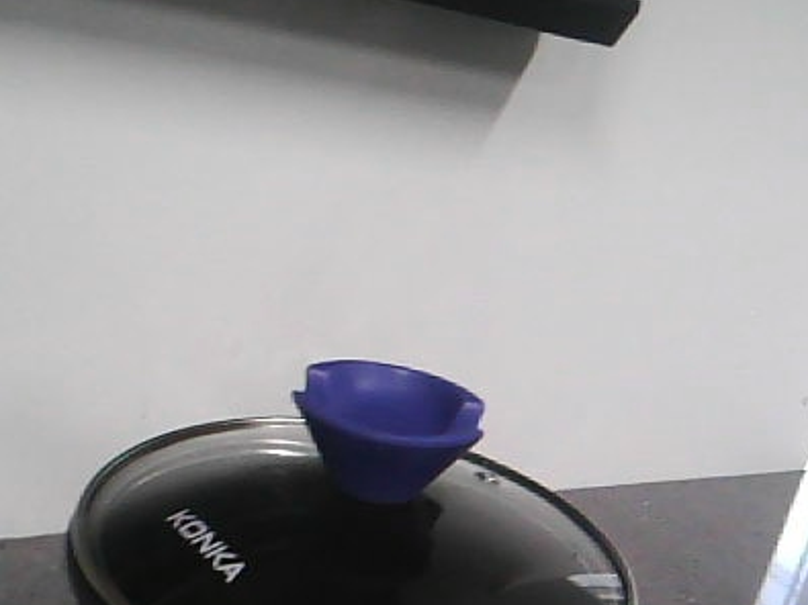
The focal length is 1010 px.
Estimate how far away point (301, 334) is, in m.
0.571
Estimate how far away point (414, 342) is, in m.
0.612
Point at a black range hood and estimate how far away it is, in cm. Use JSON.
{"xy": [590, 9], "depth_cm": 50.7}
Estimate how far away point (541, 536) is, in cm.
32.5
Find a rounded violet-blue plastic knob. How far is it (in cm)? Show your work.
Pixel: (408, 407)
Opposite edges: (307, 421), (467, 447)
Size in pixels = √((467 − 307)² + (447 − 421)²) = 162 px
Real size ≈ 4.5 cm
Distance = focal length × real size / size in pixels = 1010 × 4.5 / 162 = 28.1 cm
